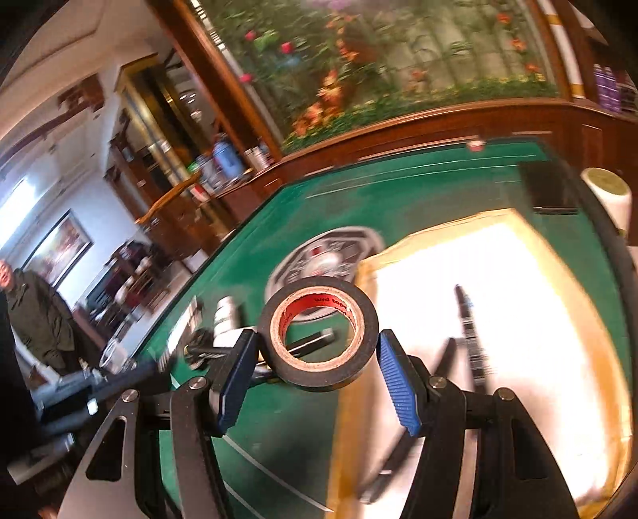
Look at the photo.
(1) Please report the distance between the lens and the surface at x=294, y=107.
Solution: 125.7 cm.
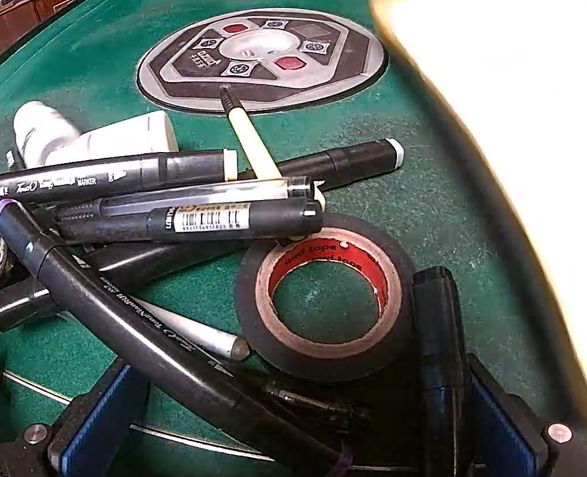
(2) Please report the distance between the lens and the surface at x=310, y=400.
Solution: 9.4 cm.
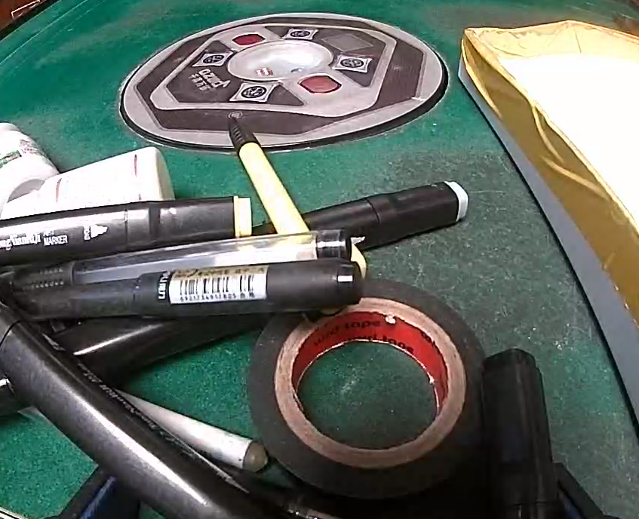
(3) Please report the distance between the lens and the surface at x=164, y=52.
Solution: 28.8 cm.
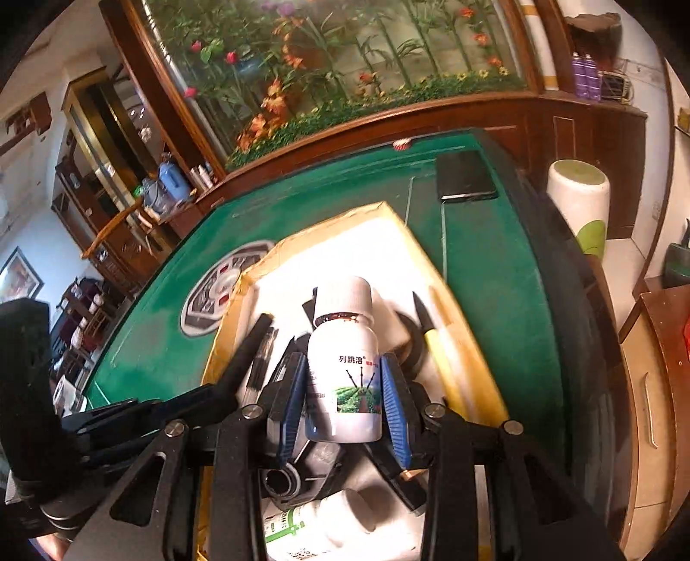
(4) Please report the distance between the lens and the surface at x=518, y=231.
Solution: 21.3 cm.
